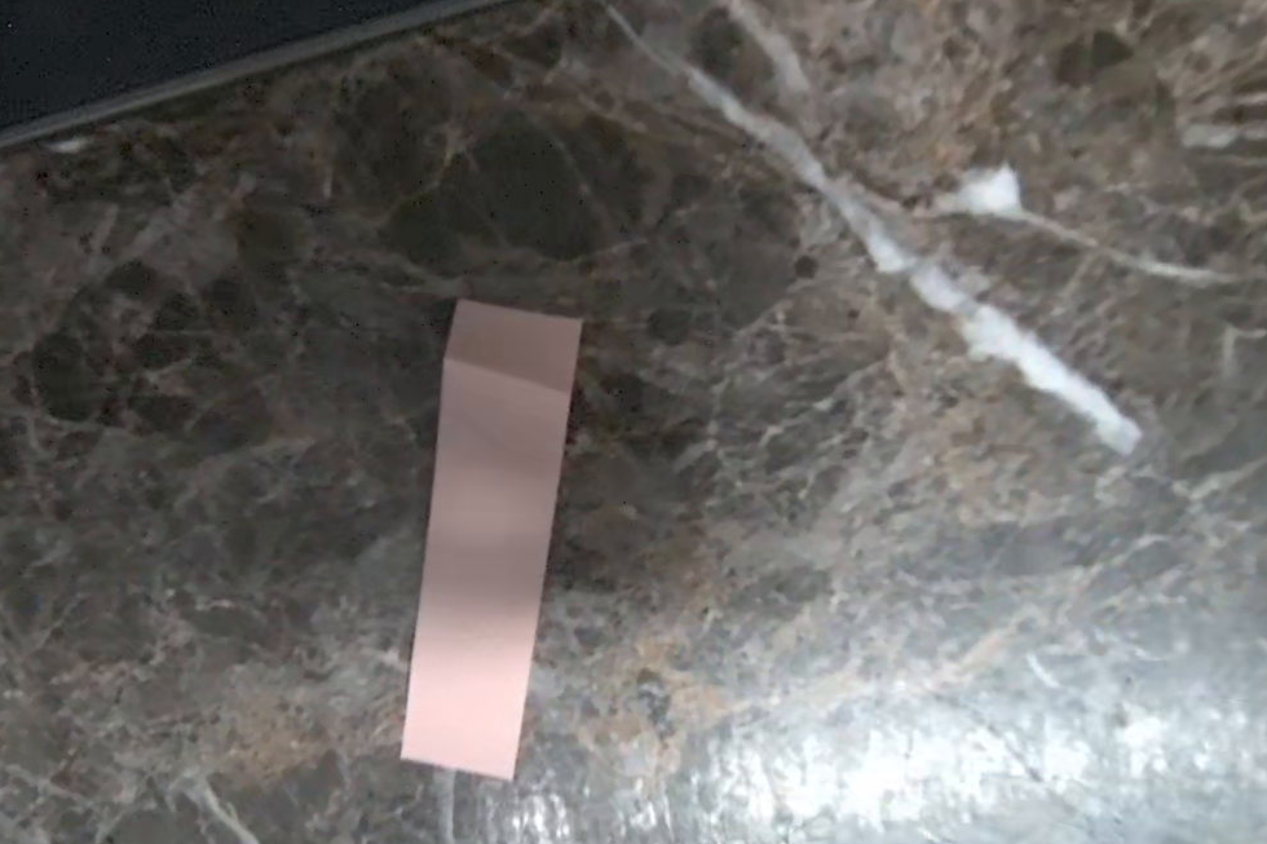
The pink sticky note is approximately 2.0 centimetres in width.
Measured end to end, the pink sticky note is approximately 7.2 centimetres.
